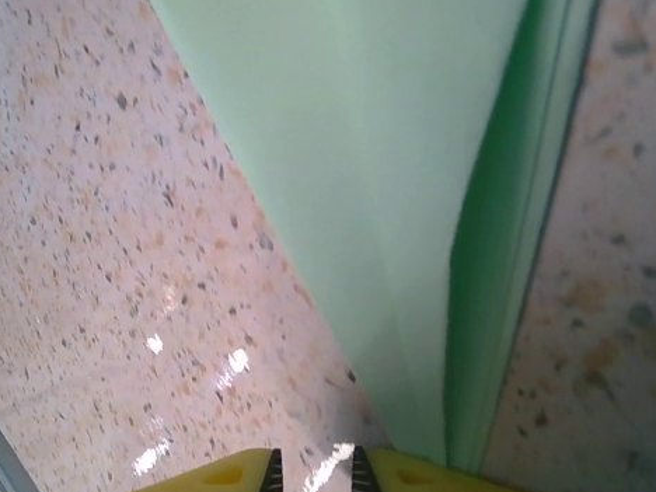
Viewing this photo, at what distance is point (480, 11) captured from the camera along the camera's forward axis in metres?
0.064

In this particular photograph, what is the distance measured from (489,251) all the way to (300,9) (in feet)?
0.145

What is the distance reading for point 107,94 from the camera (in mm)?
122

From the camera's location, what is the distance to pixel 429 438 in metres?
0.082

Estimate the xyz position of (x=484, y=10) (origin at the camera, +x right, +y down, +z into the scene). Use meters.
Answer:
(0.018, -0.027, 0.063)

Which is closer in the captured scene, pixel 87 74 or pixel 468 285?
pixel 468 285

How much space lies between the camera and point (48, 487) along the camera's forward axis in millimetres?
220

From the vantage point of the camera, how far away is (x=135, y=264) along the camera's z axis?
13.0cm

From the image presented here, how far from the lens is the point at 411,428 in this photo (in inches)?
3.30

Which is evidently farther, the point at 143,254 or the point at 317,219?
the point at 143,254

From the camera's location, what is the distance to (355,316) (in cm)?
8.7

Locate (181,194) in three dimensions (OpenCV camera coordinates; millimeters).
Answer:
(-30, -10, 111)

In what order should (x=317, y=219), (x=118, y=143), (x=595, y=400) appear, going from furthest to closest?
(x=118, y=143) > (x=317, y=219) > (x=595, y=400)

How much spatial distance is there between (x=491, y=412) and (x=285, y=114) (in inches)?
2.12

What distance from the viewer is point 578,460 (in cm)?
6.7

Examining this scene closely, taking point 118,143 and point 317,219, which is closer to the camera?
point 317,219

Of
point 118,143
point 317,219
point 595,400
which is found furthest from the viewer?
point 118,143

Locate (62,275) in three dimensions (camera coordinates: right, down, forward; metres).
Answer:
(-0.080, 0.009, 0.161)

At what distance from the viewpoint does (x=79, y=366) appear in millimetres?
168

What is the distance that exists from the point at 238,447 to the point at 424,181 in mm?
75

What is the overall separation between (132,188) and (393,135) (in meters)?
0.072

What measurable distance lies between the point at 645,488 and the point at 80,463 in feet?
0.601
